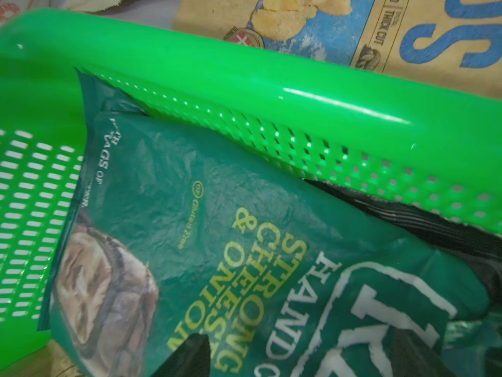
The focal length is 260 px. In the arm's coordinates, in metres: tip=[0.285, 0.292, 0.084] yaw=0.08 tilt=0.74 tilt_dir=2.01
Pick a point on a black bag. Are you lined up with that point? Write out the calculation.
Black bag: pixel (494, 257)
Where the gripper would land, going straight down: (292, 330)
Offset right in the picture ≈ 0.080 m
Offset up in the picture ≈ 0.029 m
Picture right, in the arm's axes = (cos(yaw), sin(yaw)) = (cos(0.08), sin(0.08)) = (0.997, 0.080)
Picture up, in the arm's axes = (-sin(yaw), cos(yaw)) = (-0.080, 0.997)
Move = offset right * picture right + offset up * picture up = 0.080 * (0.997, 0.080) + 0.029 * (-0.080, 0.997) = (0.077, 0.035) m
Goal = tip + move = (0.285, 0.292) + (0.077, 0.035) = (0.362, 0.327) m
Distance to move = sqrt(0.077^2 + 0.035^2) = 0.085 m
Lined up (within 0.02 m)? 0.085 >= 0.02, so no
